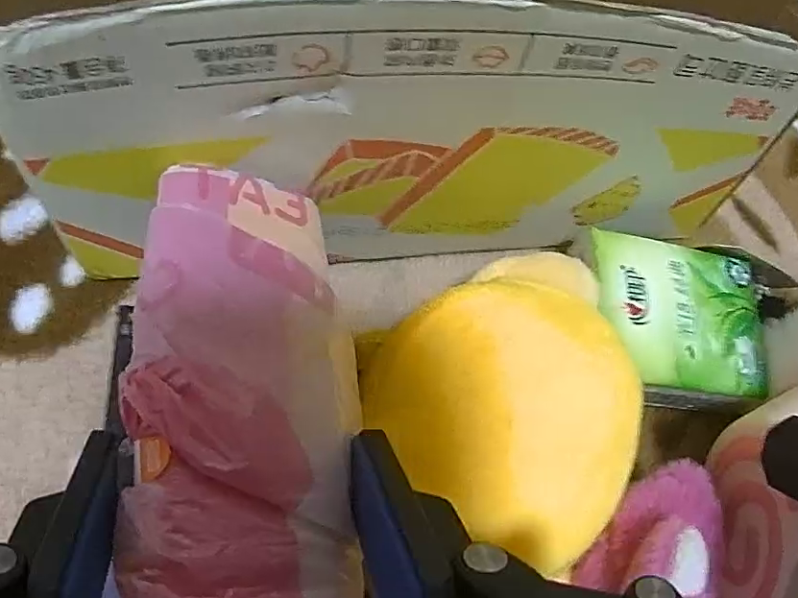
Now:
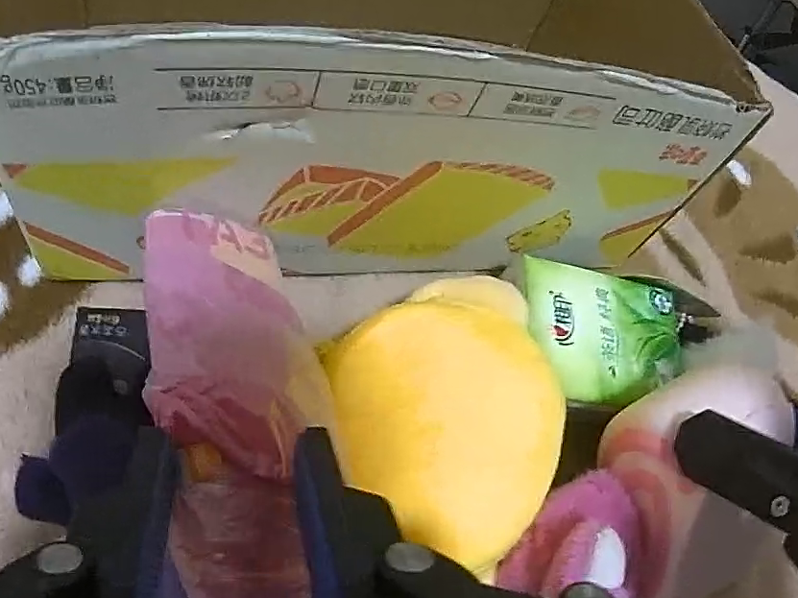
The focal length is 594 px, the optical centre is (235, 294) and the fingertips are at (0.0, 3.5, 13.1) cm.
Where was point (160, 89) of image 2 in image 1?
[177, 66]
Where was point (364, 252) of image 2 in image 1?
[420, 232]
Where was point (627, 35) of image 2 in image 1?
out of view
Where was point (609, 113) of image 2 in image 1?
[669, 64]
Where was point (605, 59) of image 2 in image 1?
[659, 3]
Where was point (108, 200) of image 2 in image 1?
[135, 188]
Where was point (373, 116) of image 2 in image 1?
[412, 80]
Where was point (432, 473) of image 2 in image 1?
[501, 470]
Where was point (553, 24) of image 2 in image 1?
out of view
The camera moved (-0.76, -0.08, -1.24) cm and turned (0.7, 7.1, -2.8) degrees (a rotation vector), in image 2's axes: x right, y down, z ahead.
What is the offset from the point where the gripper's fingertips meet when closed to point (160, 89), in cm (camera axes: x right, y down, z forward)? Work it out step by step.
In image 1: (177, 66)
Lens distortion: small
Corrected for the turn = (177, 66) rotated by (-0.7, -7.1, 2.8) degrees = (113, 66)
Shift in x = 113 - 160 = -47 px
Pixels from centre = 113 - 235 = -122 px
Depth = (focal length × move right - pixels from centre × move ahead) / shift = (594 × (-0.76) - (-122) × (-1.24)) / (-47) = (-451.44 - 151.28) / (-47) = -602.72 / (-47) = 12.8 cm
Right of the camera ≈ -1.7 cm
Down from the camera ≈ -4.6 cm
From the fingertips = (right, down, depth) - fingertips = (-1.7, -4.6, 12.8) - (0.0, 3.5, 13.1) = (-1.7, -8.1, -0.3) cm
Between the fingers? no
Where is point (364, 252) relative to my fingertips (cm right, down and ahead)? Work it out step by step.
In image 1: (420, 232)
Lens distortion: too large to triangulate
Depth by eye ≈ 20.3 cm
Right of the camera = (x - centre x) × depth / focal length = (364 - 235) × 20.3 / 594 = 4.4 cm
Down from the camera = (y - centre y) × depth / focal length = (252 - 294) × 20.3 / 594 = -1.4 cm
From the fingertips = (right, down, depth) - fingertips = (4.4, -1.4, 20.3) - (0.0, 3.5, 13.1) = (4.4, -4.9, 7.2) cm
Between the fingers? no
